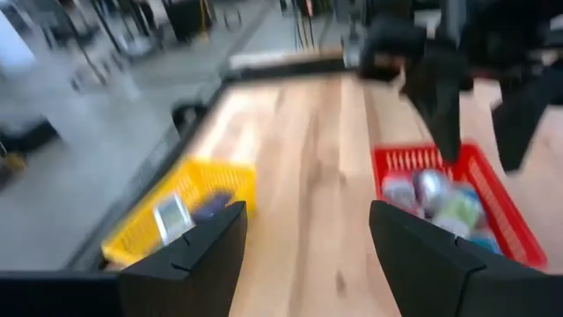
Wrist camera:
depth of pixel <514, 72>
Report lengths in cm.
20.7
Camera distance of pixel <384, 292>? Report lengths in cm.
25.9
Estimate how far from the lens pixel <405, 237> is. Report lengths in cm.
8.1
